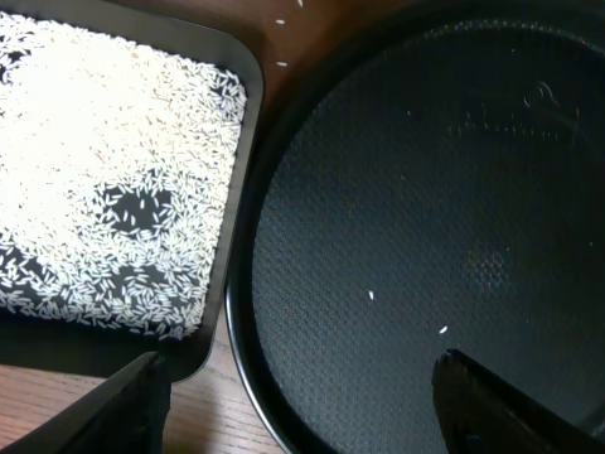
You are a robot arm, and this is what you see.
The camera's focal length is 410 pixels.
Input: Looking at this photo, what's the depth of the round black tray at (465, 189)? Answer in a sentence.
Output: The estimated depth of the round black tray at (465, 189) from the camera is 27.1 cm.
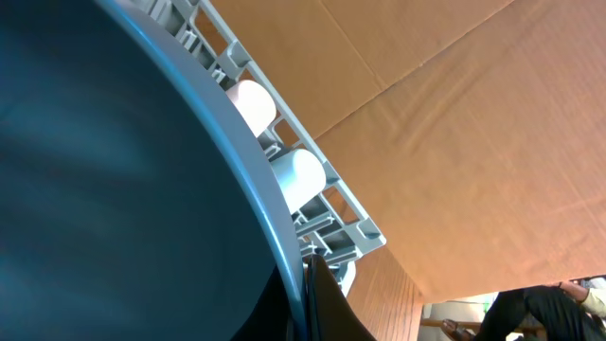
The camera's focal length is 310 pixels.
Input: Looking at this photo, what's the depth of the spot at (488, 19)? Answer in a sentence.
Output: The estimated depth of the spot at (488, 19) from the camera is 36.6 cm.
